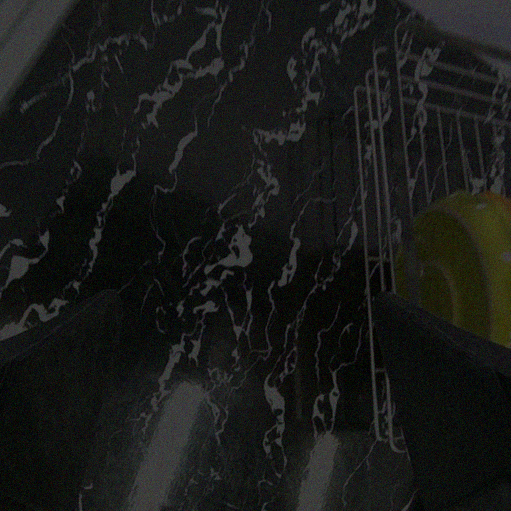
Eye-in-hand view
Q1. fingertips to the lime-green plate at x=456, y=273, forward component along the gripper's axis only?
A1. roughly 0.112 m

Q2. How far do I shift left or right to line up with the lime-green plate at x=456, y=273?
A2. 0.149 m right

